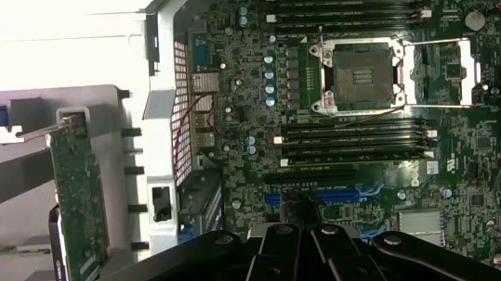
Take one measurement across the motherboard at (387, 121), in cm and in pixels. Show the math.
Actual span ≈ 30.1 cm
Edge pixels: (195, 121), (500, 121)
Span in the image = 500 − 195 = 305 px
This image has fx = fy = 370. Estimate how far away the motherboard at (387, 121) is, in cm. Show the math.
Distance = focal length × actual span ÷ span in the image = 370 × 30.1 ÷ 305 = 36.5 cm
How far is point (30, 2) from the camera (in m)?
0.366
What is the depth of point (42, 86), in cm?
36.9
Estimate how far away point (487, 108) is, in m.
0.365
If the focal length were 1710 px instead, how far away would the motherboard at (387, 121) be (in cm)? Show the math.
Distance = focal length × actual span ÷ span in the image = 1710 × 30.1 ÷ 305 = 168.8 cm
